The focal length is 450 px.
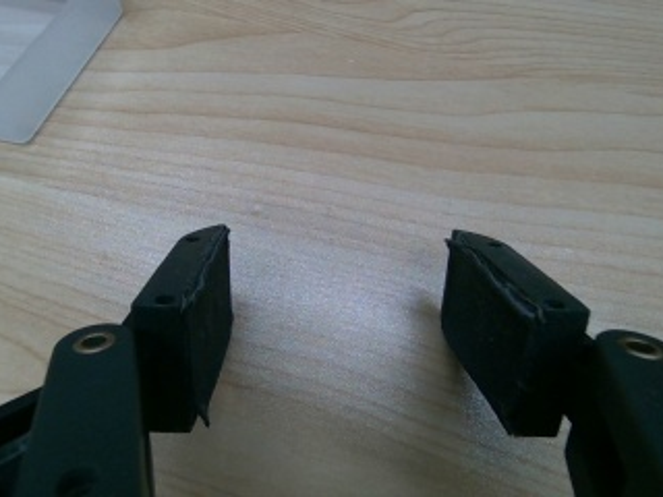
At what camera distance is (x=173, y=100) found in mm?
140

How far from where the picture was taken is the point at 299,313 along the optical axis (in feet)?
0.355

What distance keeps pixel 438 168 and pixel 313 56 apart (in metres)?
0.060

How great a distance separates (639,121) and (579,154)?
1.10 inches

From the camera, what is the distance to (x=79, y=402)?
52 millimetres

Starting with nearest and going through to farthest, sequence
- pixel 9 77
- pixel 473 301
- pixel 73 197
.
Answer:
1. pixel 473 301
2. pixel 73 197
3. pixel 9 77

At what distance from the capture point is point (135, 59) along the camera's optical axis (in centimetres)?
14.9

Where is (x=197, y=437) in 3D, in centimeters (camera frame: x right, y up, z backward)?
(-2.8, -4.0, -9.2)

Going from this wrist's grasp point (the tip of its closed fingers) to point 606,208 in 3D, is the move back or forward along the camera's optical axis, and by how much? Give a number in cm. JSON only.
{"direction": "forward", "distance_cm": 1.8}

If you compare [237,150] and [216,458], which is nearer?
[216,458]

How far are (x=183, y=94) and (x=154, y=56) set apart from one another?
22 millimetres

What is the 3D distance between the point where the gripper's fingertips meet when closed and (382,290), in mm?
12

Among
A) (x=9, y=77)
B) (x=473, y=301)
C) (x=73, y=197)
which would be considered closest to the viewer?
(x=473, y=301)

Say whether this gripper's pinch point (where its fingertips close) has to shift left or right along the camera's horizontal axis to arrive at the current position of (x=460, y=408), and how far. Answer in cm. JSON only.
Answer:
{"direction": "right", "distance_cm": 2.7}

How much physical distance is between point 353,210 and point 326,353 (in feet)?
0.133

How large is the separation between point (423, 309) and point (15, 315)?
0.321 feet

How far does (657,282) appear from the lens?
120 millimetres

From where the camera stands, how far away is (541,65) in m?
0.160

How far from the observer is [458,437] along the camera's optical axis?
3.82 inches

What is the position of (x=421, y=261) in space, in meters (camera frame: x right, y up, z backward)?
(0.023, -0.003, -0.118)

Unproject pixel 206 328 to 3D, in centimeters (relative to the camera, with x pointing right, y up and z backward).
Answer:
(-2.1, -1.3, -7.5)

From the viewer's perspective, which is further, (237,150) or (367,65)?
(367,65)

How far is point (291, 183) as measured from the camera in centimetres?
12.7

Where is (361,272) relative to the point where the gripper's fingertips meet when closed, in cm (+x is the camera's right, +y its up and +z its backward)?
(0.6, 0.0, -0.2)

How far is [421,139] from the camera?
0.455 feet
